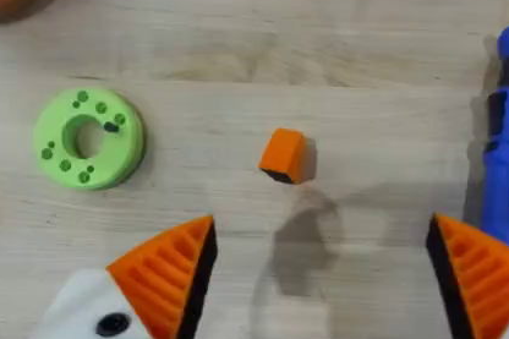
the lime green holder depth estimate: 14.9 in
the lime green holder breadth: 3.6 in
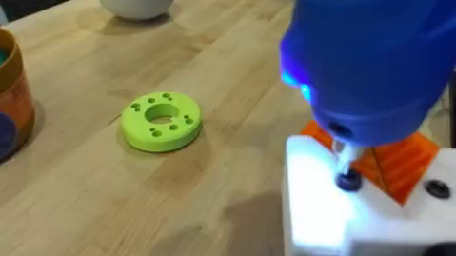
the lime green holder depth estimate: 14.4 in
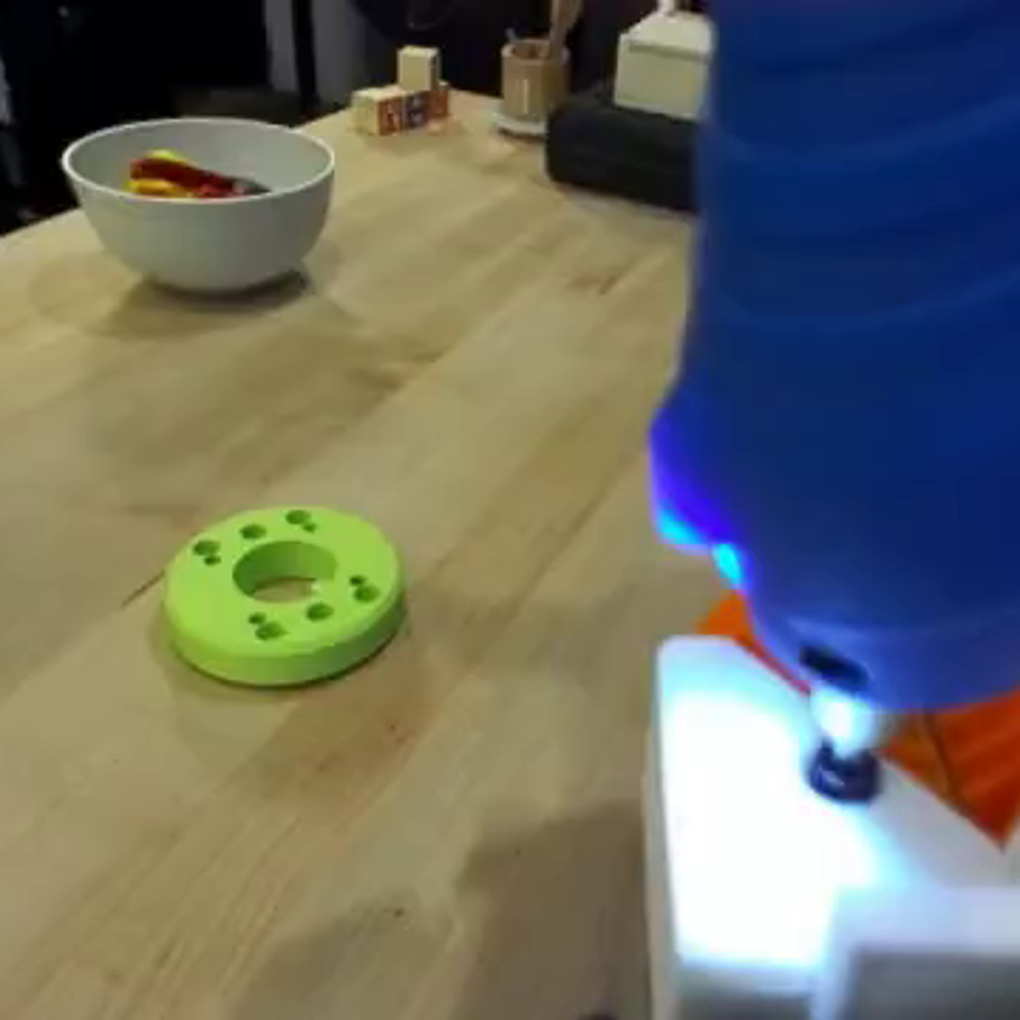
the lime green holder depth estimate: 14.4 in
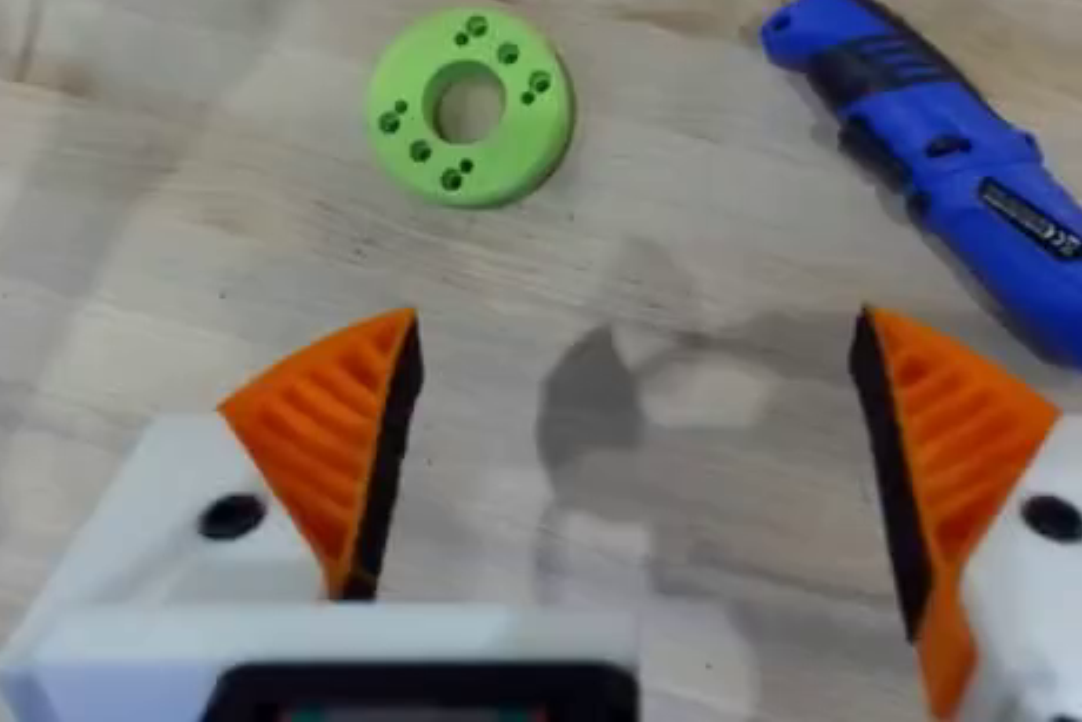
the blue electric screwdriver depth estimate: 13.2 in
